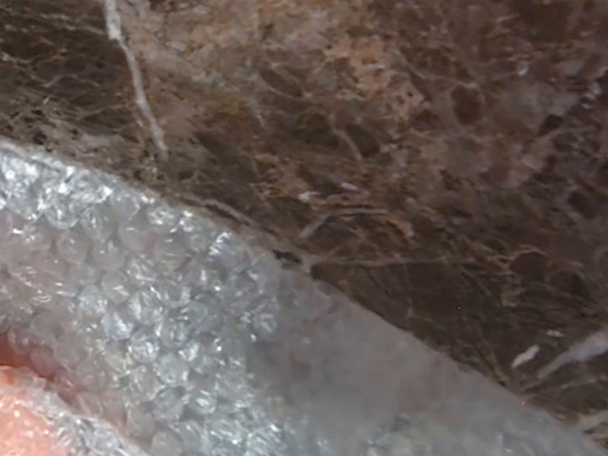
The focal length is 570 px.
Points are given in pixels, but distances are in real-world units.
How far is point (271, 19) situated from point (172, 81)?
0.036m

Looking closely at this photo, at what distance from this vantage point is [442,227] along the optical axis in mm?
188

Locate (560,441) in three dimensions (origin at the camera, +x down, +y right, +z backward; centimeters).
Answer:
(5.5, 6.6, -18.8)

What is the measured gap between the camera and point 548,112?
19.3 cm

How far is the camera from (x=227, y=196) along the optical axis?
0.183 meters

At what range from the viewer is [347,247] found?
0.186 m

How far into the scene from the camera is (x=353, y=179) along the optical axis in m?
0.187

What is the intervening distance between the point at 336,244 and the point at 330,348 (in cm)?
2.9

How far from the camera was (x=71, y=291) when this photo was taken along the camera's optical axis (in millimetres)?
176

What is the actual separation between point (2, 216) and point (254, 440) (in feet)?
0.351

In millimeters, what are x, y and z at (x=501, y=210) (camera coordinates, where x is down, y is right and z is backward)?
(-4, 52, -190)

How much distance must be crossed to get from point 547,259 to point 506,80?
0.159 ft

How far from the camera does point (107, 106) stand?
18.1 cm

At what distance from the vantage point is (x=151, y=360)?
0.178 metres

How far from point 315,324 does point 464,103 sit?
0.242 ft

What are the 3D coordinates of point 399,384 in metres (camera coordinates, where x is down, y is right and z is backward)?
(0.043, 0.025, -0.185)

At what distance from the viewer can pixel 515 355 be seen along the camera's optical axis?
0.617ft

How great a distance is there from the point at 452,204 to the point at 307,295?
0.157 ft
